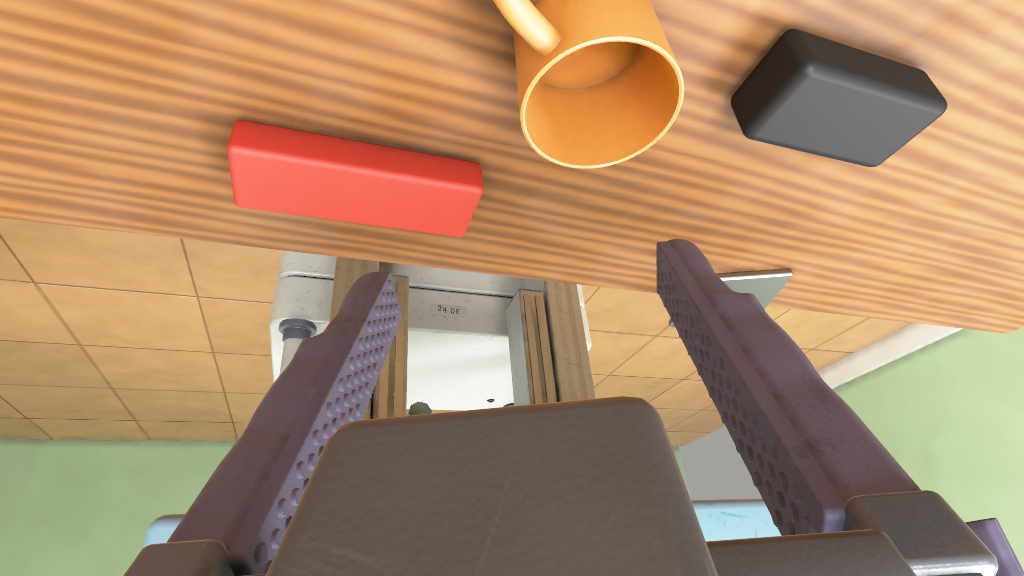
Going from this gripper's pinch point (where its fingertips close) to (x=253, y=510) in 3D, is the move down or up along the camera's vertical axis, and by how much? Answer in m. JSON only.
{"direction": "down", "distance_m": 0.038}

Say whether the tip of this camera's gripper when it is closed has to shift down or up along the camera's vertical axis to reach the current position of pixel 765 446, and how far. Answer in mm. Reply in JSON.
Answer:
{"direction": "down", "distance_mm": 29}

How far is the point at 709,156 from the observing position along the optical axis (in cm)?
34.9

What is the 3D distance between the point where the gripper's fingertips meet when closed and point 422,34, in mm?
158

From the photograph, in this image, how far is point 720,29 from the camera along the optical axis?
271 mm

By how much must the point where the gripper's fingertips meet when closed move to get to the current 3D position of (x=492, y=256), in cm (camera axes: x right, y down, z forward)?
(-1.9, -2.2, 25.7)

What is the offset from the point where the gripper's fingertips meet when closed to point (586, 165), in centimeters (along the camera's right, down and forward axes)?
(3.2, -5.7, 9.2)

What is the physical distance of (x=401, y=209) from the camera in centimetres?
33.0

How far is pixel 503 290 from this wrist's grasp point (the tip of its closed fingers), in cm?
74.9

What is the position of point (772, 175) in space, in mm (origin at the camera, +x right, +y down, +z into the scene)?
(178, -77, 370)

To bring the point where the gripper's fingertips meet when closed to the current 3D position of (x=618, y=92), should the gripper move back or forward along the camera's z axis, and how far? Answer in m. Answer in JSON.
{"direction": "forward", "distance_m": 0.108}

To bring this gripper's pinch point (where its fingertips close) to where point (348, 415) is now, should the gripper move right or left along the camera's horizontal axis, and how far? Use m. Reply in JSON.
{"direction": "left", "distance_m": 0.041}

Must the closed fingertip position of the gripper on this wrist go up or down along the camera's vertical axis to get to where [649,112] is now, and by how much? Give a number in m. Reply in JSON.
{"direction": "up", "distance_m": 0.081}

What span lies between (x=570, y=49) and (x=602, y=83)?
3.33 inches

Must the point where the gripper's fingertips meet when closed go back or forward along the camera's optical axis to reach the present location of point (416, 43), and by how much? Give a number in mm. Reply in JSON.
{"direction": "forward", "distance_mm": 95}

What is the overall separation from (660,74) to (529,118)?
0.208 feet

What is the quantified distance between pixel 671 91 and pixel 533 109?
6.4 cm

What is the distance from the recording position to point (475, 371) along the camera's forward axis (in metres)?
0.98

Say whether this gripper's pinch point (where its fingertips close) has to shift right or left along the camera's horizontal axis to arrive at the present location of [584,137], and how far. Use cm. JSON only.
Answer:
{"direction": "right", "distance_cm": 3.2}

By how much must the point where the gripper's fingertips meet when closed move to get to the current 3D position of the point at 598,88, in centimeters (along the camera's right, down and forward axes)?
(4.2, -10.3, 11.6)
